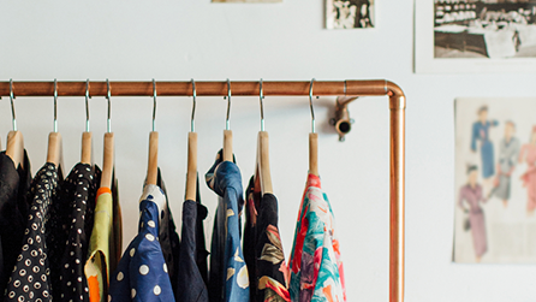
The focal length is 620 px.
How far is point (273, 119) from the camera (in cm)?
122.5
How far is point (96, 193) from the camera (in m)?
0.966
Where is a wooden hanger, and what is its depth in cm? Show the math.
Position in the image: (191, 169)
Edge pixels: (191, 200), (192, 132)
Apparent size = √((192 - 191)² + (200 - 132)²) = 68 px
Real size ≈ 10.4 cm
Distance from the camera = focal length × real size / apparent size = 620 × 10.4 / 68 = 94.8 cm
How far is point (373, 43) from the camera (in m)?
1.230
